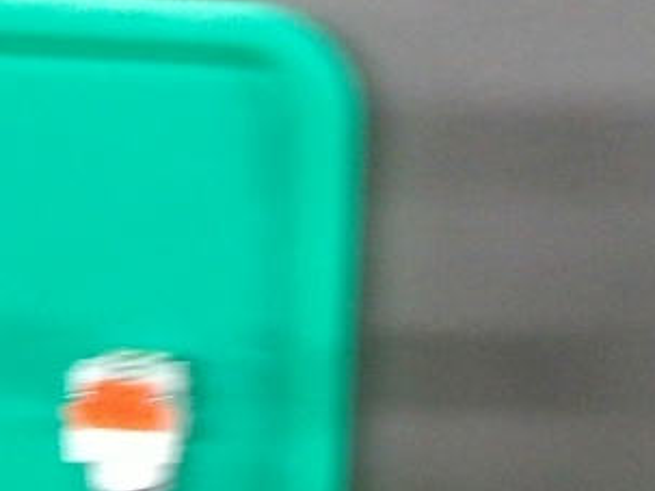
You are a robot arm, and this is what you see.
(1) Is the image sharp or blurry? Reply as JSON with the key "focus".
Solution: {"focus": "blurry"}
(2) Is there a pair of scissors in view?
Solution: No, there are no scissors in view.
(3) How far away from the viewer does the surface at column 81, row 431 sit, in cm?
Solution: Approximately 31.7cm
(4) Checking: how far is the white-bodied button at column 126, row 431 from my camera right now, in cm?
Solution: Approximately 31.7cm
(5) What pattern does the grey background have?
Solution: Blurry lighter and darker horizontal bands
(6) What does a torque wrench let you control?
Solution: How tightly a fastener is turned
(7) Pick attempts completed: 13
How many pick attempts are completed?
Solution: 13 pick attempts have been completed.
